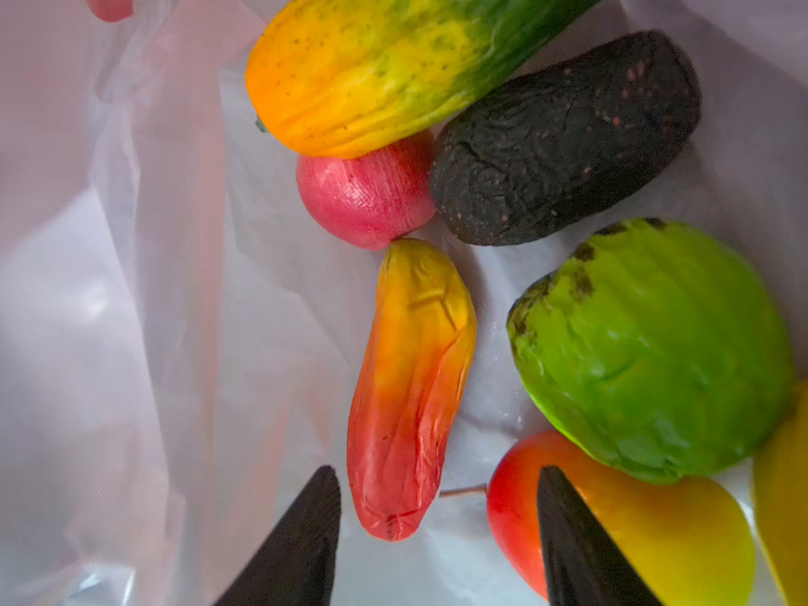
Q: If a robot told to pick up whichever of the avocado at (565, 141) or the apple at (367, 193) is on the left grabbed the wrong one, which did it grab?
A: The avocado
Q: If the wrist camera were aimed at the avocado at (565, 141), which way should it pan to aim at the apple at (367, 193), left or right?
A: Left
